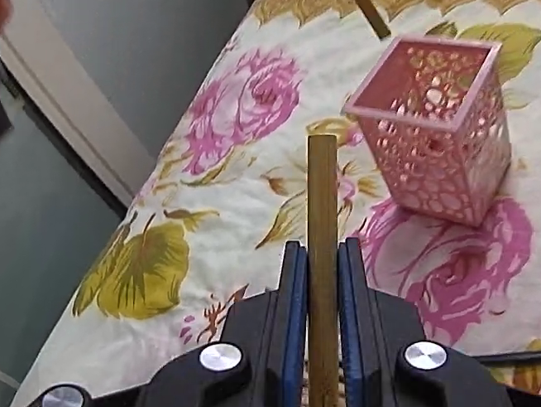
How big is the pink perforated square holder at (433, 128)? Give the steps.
Physical size ≈ 12.1 cm
Edge pixels: (420, 215), (437, 37)
Apparent size = sqrt((437 - 420)^2 + (215 - 37)^2) = 179 px
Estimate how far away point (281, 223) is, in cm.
39.9
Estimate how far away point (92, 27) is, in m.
0.693
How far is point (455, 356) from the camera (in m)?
0.079
